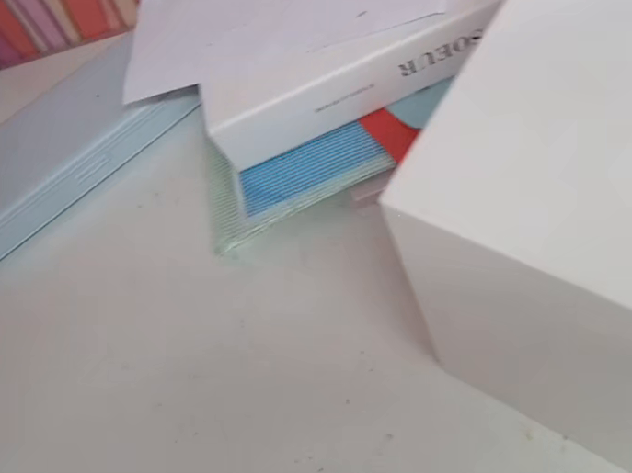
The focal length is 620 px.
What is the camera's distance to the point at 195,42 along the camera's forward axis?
1.297 ft

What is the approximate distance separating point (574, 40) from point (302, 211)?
0.211m

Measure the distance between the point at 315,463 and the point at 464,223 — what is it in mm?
170

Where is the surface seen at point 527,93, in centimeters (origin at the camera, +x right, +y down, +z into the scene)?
(7.4, -4.7, 20.6)

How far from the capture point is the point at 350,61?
0.344 metres

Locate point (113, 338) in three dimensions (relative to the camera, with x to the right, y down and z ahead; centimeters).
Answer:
(-11.8, 5.5, 38.6)

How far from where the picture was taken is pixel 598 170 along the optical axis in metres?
0.183

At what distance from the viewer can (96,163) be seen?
1.443ft

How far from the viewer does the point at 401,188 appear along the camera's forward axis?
0.666ft

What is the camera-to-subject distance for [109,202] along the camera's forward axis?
0.445 metres

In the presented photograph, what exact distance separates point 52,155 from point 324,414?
257mm

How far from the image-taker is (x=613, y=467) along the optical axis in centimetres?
26.9

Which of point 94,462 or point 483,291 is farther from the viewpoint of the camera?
point 94,462

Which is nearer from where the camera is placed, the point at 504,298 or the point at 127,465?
the point at 504,298

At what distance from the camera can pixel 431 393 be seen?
0.310 meters

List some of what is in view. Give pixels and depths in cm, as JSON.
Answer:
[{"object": "pale blue case", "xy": [63, 164], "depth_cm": 43.2}]

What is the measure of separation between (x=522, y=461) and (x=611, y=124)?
0.523 feet

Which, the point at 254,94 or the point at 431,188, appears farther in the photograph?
the point at 254,94
